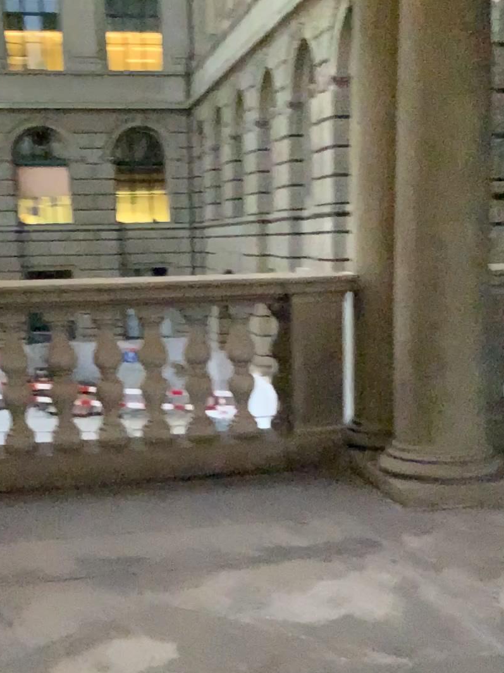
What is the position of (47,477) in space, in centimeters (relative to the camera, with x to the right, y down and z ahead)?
(-99, 68, 483)

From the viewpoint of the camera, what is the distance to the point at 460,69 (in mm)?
4292

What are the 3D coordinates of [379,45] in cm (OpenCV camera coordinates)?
(61, -137, 494)

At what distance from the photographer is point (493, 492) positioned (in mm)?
4533

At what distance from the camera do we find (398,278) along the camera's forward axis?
14.9 ft

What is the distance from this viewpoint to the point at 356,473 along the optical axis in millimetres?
4941

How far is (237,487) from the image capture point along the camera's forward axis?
4.82m

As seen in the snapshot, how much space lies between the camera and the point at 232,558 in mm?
3794

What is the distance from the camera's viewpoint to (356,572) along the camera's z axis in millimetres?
3593

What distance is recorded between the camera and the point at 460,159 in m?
4.33

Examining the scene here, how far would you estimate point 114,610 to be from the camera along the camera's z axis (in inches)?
129
